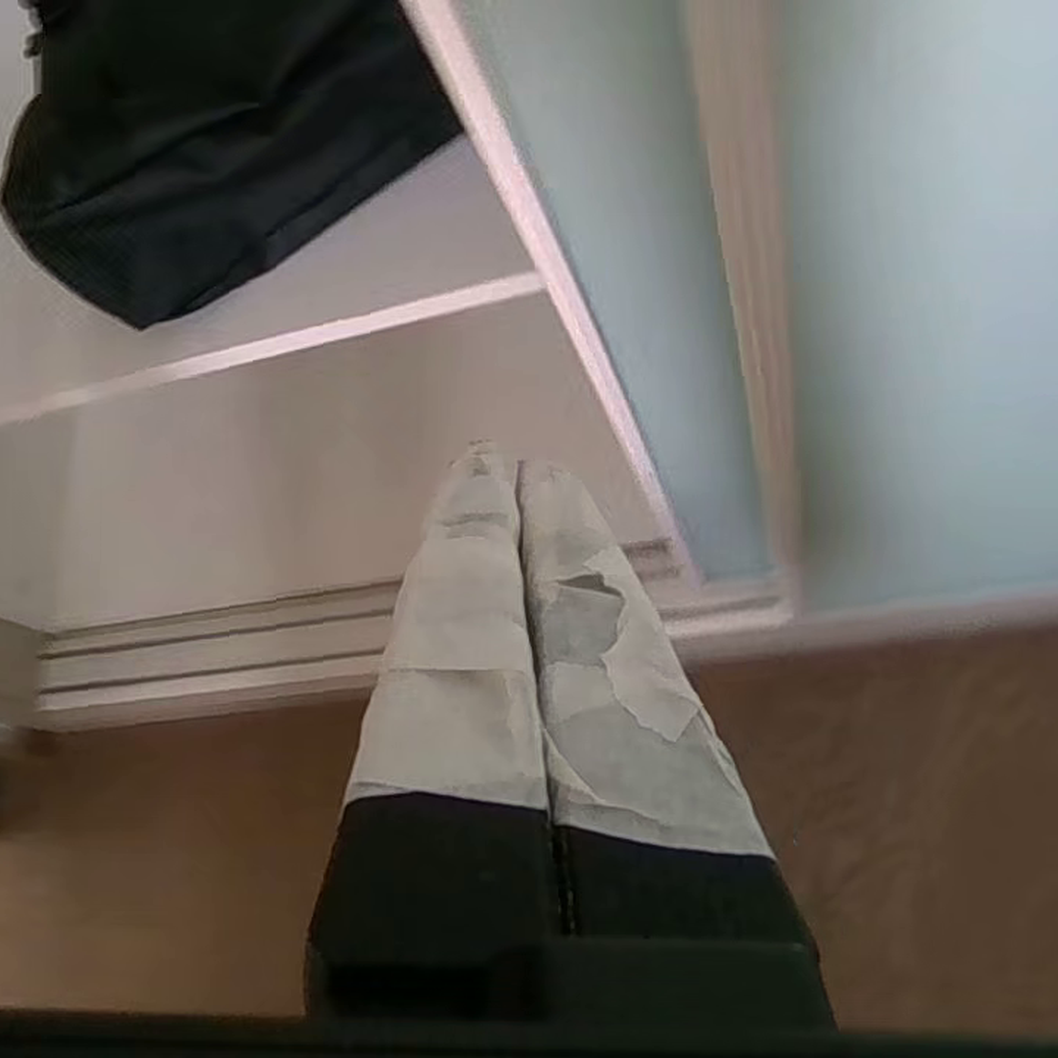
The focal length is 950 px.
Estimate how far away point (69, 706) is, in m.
1.066
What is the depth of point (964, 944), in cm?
79.7
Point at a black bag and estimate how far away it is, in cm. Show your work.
Location: (212, 138)
Edge pixels: (6, 165), (416, 165)
Size in the image = 416 − 6 = 410 px
Physical size ≈ 21.4 cm
Distance = focal length × physical size ÷ size in the image = 950 × 21.4 ÷ 410 = 49.6 cm
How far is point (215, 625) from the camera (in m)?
1.037
